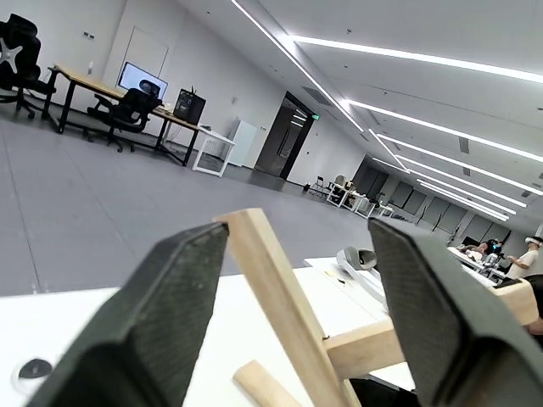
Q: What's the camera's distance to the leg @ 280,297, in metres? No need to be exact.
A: 0.15 m
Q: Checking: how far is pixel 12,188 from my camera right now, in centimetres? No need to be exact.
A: 165 cm
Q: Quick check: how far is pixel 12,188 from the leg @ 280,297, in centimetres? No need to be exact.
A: 234 cm
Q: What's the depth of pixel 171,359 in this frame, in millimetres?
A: 61 mm
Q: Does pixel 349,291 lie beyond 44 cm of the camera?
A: Yes
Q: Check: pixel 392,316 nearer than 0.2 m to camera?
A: Yes
